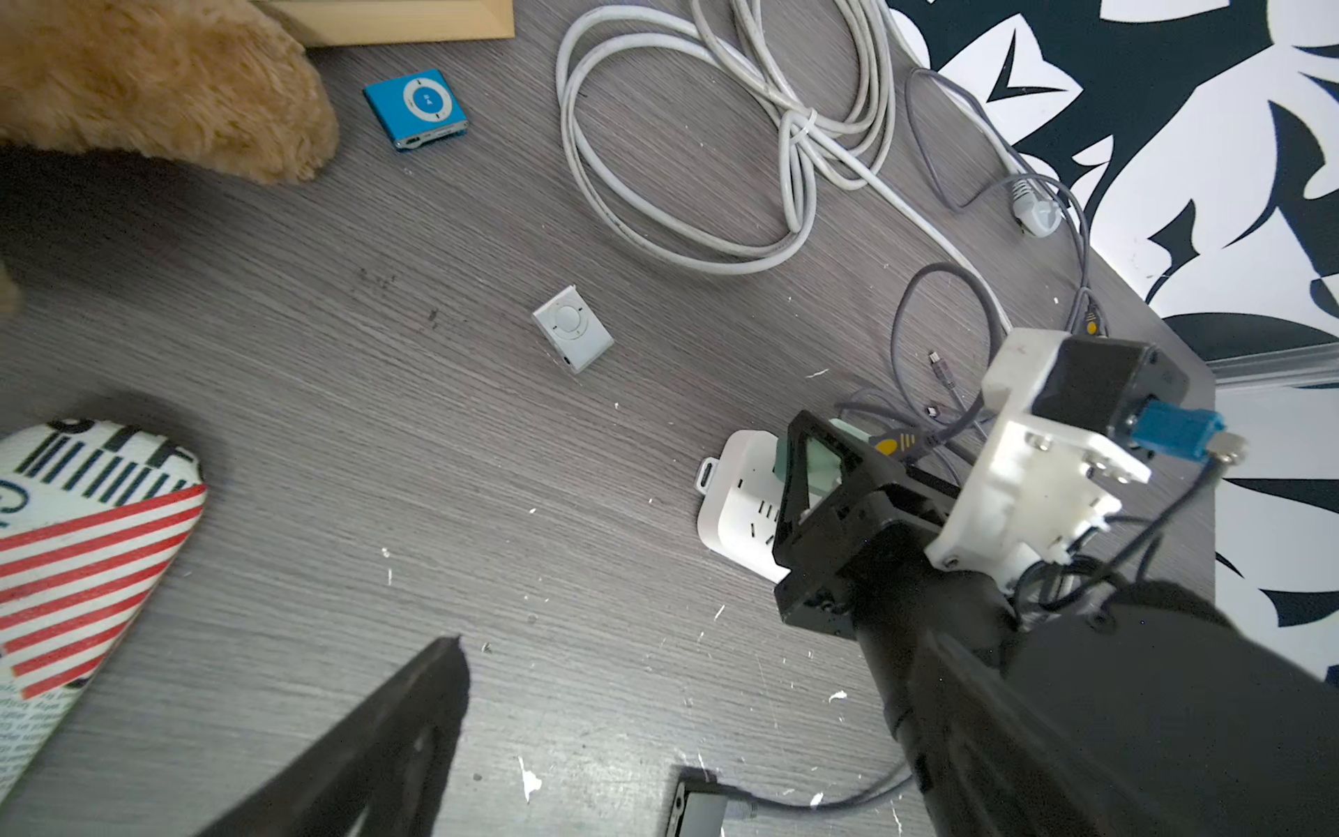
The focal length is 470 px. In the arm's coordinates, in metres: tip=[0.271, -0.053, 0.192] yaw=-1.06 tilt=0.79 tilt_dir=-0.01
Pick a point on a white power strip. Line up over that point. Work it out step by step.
White power strip: at (732, 515)
Where the gripper would land: (534, 565)
Offset right in the picture ≈ 0.103 m
Offset up in the picture ≈ 0.025 m
Picture right, in the arm's axes = (cos(yaw), sin(yaw)) = (cos(-1.06), sin(-1.06)) = (0.489, -0.872)
Picture up, in the arm's axes = (-sin(yaw), cos(yaw)) = (0.872, 0.489)
Move = offset right * picture right + offset up * picture up = 0.103 * (0.489, -0.872) + 0.025 * (0.872, 0.489) = (0.072, -0.078) m
New position = tip + move = (0.271, -0.053) + (0.072, -0.078) = (0.343, -0.131) m
Distance to move = sqrt(0.072^2 + (-0.078)^2) = 0.106 m
Lined up already (within 0.02 m)? 0.106 >= 0.02, so no
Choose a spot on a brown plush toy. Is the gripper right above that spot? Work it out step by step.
Brown plush toy: at (160, 79)
Where the gripper would land: (534, 565)
Offset right in the picture ≈ -0.150 m
Offset up in the picture ≈ 0.170 m
Picture right, in the arm's axes = (cos(yaw), sin(yaw)) = (cos(-1.06), sin(-1.06)) = (0.489, -0.872)
Picture up, in the arm's axes = (-sin(yaw), cos(yaw)) = (0.872, 0.489)
Move = offset right * picture right + offset up * picture up = -0.150 * (0.489, -0.872) + 0.170 * (0.872, 0.489) = (0.075, 0.214) m
New position = tip + move = (0.271, -0.053) + (0.075, 0.214) = (0.346, 0.161) m
Distance to move = sqrt(0.075^2 + 0.214^2) = 0.227 m
Lined up (within 0.02 m)? 0.227 >= 0.02, so no
